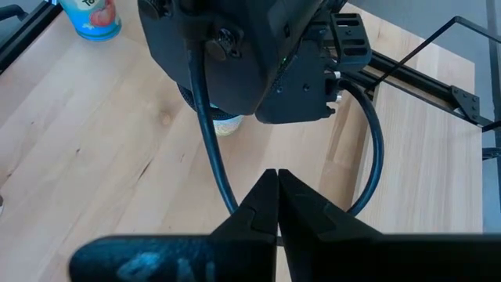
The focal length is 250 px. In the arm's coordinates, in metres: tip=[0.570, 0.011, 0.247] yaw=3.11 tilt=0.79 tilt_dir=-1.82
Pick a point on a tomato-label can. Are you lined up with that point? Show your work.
Tomato-label can: pixel (89, 18)
Spot straight below the gripper: (217, 227)
Error right in the image ≈ -0.197 m
Error up in the image ≈ 0.265 m
Image right, in the arm's axes = (cos(yaw), sin(yaw)) = (cos(3.11), sin(3.11)) = (-1.000, 0.032)
Image up, in the arm's axes = (-sin(yaw), cos(yaw)) = (-0.032, -1.000)
Move = error right · image right + error up · image up = -0.197 · (-1.000, 0.032) + 0.265 · (-0.032, -1.000) = (0.189, -0.271) m
New position = tip + move = (0.570, 0.011) + (0.189, -0.271) = (0.759, -0.260) m
Distance to move = √(0.189² + (-0.271)²) = 0.330 m
Lined up (within 0.02 m)? 0.330 ≥ 0.02, so no
